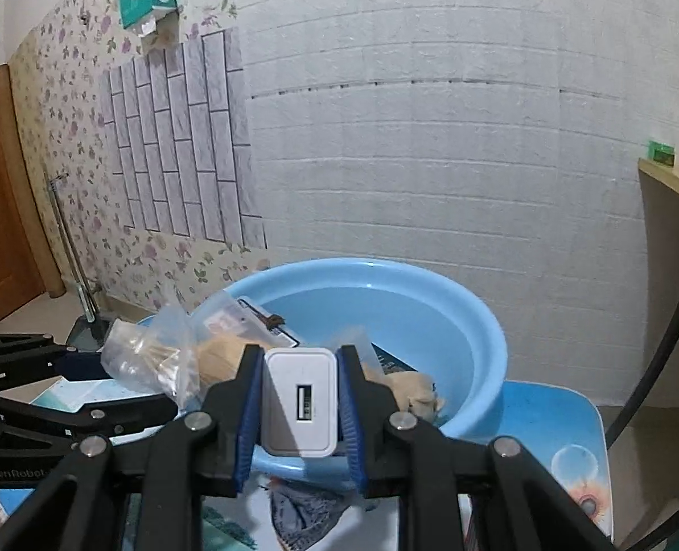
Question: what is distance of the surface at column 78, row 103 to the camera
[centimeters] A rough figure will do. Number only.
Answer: 94

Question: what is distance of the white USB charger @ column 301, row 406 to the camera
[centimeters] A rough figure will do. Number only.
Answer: 11

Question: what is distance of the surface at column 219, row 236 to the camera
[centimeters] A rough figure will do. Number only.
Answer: 97

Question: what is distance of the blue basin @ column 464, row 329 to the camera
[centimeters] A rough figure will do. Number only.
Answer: 29

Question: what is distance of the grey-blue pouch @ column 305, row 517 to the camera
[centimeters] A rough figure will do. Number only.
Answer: 19

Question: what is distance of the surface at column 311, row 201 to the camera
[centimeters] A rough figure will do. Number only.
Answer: 81

